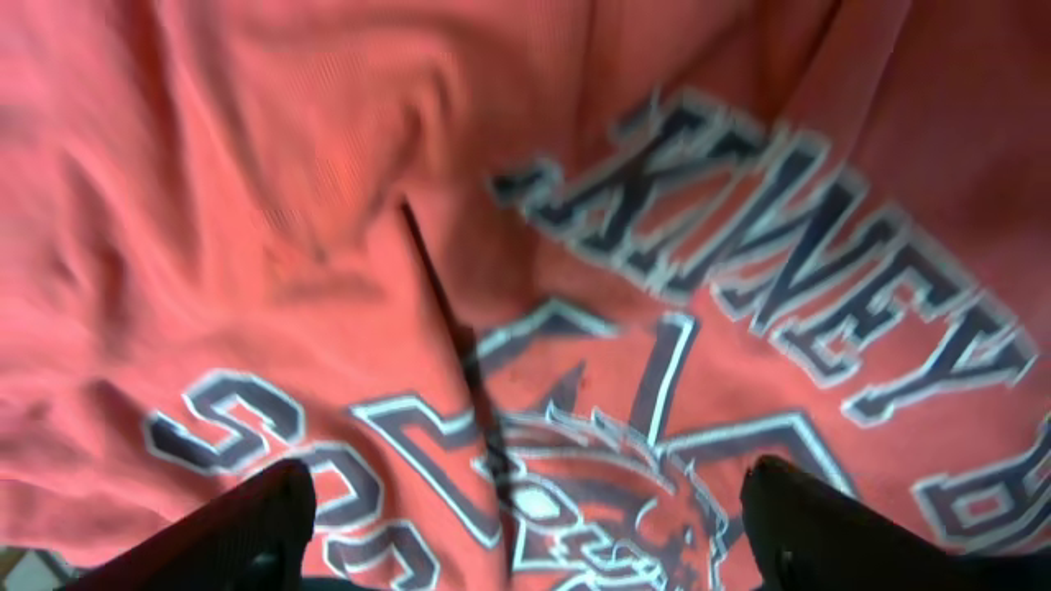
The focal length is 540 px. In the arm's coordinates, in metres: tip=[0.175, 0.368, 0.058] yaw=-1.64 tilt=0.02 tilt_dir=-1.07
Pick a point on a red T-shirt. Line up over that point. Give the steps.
Red T-shirt: pixel (296, 196)
Where the gripper would land: (523, 341)
Error right in the image ≈ -0.045 m
Error up in the image ≈ 0.043 m
Image right, in the arm's axes = (cos(yaw), sin(yaw)) = (cos(-1.64), sin(-1.64)) = (-0.069, -0.998)
Image up, in the arm's axes = (-sin(yaw), cos(yaw)) = (0.998, -0.069)
Move = error right · image right + error up · image up = -0.045 · (-0.069, -0.998) + 0.043 · (0.998, -0.069) = (0.046, 0.042) m
Goal = tip + move = (0.175, 0.368) + (0.046, 0.042) = (0.221, 0.410) m
Length of the move = √(0.046² + 0.042²) = 0.062 m
Lined up before the move (within 0.02 m)? 0.062 ≥ 0.02, so no
